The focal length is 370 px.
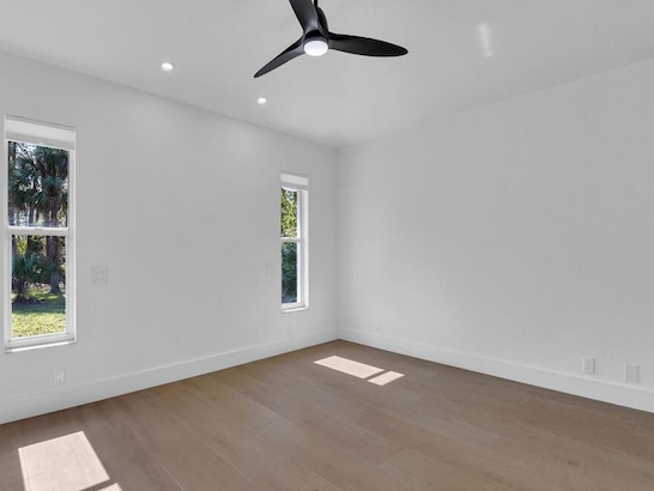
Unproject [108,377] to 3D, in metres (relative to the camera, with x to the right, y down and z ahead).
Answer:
(-1.98, 1.20, 3.21)

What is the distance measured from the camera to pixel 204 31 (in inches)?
102

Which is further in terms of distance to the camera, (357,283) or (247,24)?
(357,283)

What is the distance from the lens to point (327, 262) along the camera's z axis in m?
5.46

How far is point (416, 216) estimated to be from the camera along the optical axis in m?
4.70

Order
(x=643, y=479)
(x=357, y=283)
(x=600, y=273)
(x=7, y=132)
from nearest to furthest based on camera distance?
(x=643, y=479) → (x=7, y=132) → (x=600, y=273) → (x=357, y=283)

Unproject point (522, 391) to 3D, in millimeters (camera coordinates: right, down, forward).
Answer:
(1856, 1389, 3572)

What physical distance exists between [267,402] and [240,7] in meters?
3.03

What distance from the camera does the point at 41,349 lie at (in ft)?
9.39

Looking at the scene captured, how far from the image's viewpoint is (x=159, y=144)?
3.62 m

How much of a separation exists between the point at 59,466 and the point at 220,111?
3466 millimetres

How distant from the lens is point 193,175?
12.7 ft

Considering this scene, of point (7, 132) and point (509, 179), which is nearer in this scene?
point (7, 132)

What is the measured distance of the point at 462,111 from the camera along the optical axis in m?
4.25

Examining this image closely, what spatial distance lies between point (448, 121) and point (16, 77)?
4.19 metres

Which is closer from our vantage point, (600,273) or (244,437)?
(244,437)

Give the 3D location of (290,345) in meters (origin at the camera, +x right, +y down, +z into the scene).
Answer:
(-0.49, 1.33, 4.84)

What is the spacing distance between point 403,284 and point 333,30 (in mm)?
3109

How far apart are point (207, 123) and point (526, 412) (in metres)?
4.13

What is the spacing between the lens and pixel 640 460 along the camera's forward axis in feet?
7.95

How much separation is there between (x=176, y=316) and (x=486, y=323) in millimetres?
3302

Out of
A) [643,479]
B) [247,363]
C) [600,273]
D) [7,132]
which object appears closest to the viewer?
[643,479]

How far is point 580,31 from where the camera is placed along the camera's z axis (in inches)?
108
